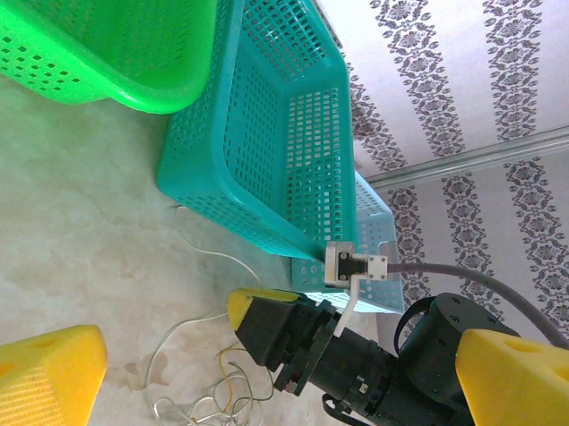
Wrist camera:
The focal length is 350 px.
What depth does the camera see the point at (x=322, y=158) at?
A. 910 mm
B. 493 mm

B

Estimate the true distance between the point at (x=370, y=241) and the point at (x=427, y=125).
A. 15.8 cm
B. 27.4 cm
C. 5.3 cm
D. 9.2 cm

B

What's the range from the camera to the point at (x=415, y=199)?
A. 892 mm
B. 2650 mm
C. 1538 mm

A

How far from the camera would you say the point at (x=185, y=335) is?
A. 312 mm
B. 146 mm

A

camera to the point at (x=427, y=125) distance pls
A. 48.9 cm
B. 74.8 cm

B

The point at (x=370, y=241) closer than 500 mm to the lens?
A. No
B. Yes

A

